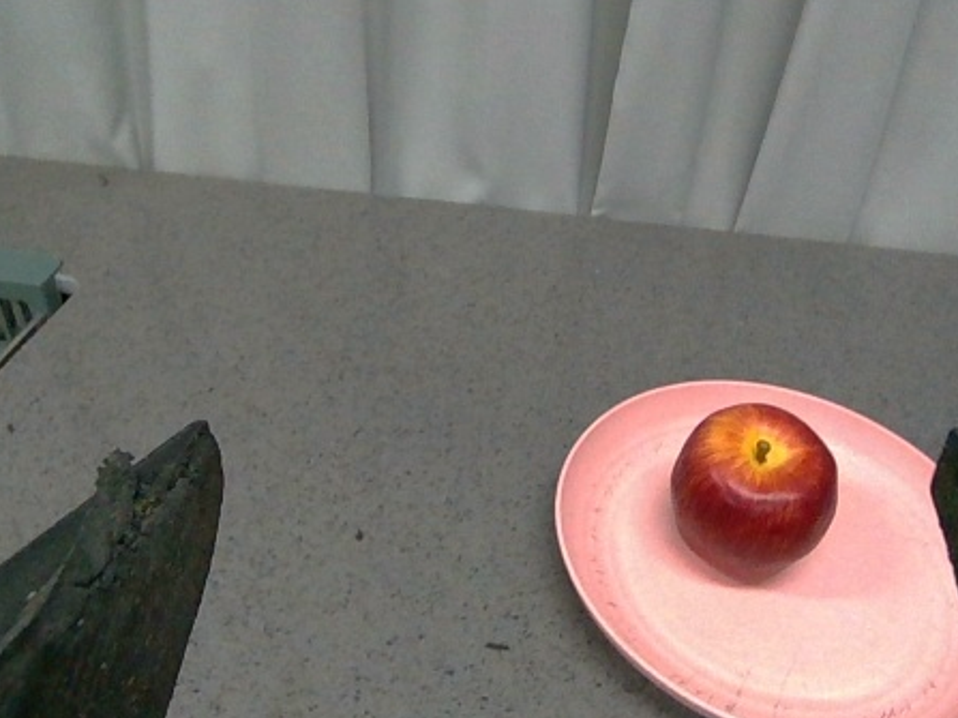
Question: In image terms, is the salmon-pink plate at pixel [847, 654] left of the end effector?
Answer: No

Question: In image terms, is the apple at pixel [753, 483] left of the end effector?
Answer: No

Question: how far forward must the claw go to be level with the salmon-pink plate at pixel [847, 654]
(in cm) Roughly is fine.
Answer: 18

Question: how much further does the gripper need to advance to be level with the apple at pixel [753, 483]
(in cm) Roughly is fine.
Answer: 22

